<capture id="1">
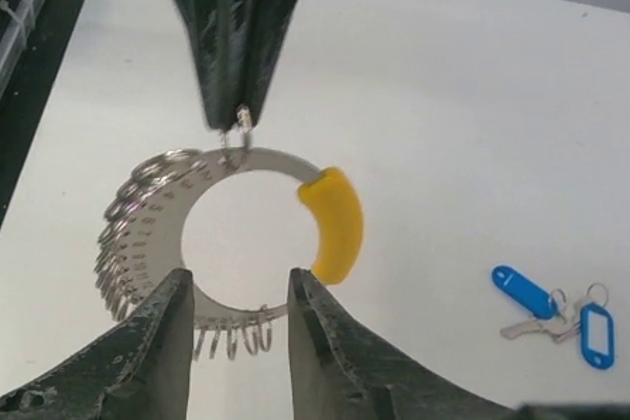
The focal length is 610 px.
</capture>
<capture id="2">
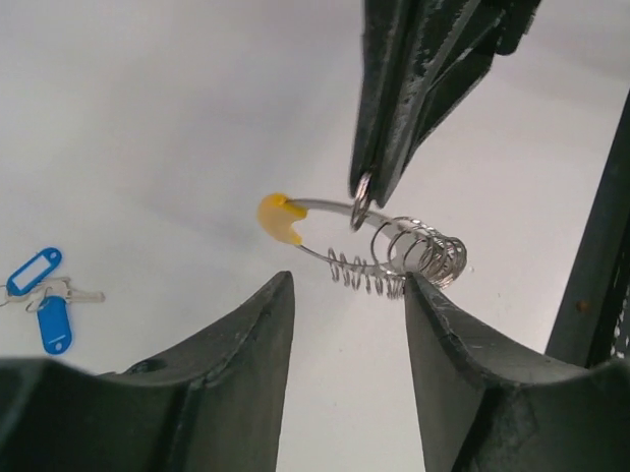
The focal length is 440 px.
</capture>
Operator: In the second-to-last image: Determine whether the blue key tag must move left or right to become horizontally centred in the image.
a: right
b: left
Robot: b
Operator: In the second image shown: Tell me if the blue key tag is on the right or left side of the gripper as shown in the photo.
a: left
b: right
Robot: a
